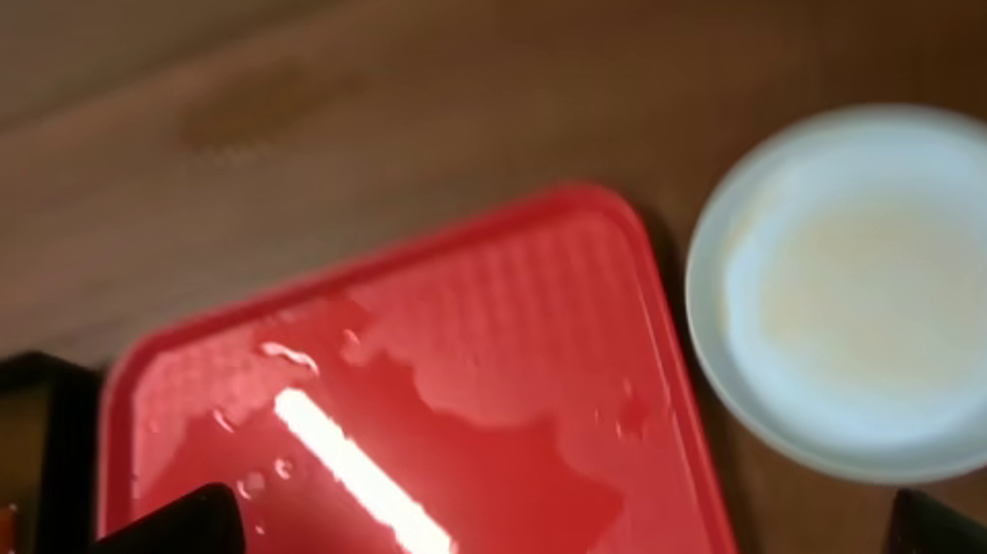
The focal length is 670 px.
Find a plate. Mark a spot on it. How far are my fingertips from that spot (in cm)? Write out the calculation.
Where the fingertips would meet: pixel (561, 518), depth: about 9.5 cm
Plate: pixel (895, 266), depth: about 35.8 cm
Ahead = object depth - fingertip depth = 35.8 - 9.5 = 26.3 cm
Right of the fingertips: about 17.9 cm
Down from the fingertips: about -3.8 cm
Distance = sqrt(ahead^2 + right^2 + down^2) = sqrt(26.3^2 + 17.9^2 + (-3.8)^2) = 32.0 cm
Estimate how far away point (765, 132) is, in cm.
40.7
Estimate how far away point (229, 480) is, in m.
0.443
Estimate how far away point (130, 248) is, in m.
0.541
